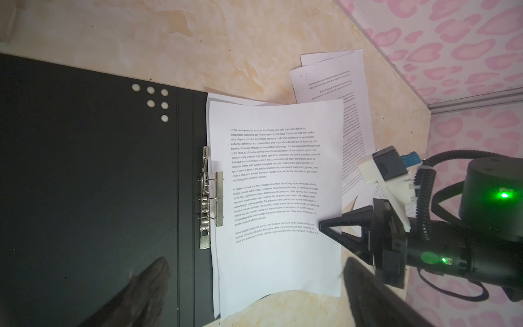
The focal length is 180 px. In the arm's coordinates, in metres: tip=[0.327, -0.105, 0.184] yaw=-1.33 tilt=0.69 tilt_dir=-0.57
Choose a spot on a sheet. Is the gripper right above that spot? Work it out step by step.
Sheet: pixel (276, 158)
Going straight down, the gripper lands at: (184, 203)
Error right in the image ~ 0.149 m
Error up in the image ~ 0.056 m
Image right, in the arm's axes = (cos(yaw), sin(yaw)) = (cos(-1.33), sin(-1.33)) = (0.238, -0.971)
Image up, in the arm's axes = (-sin(yaw), cos(yaw)) = (0.971, 0.238)
Move = error right * image right + error up * image up = 0.149 * (0.238, -0.971) + 0.056 * (0.971, 0.238) = (0.090, -0.131) m
Target = tip + move = (0.327, -0.105) + (0.090, -0.131) = (0.417, -0.236) m
Length of the move = sqrt(0.090**2 + (-0.131)**2) = 0.159 m
Lined up (within 0.02 m)? 0.159 >= 0.02, so no
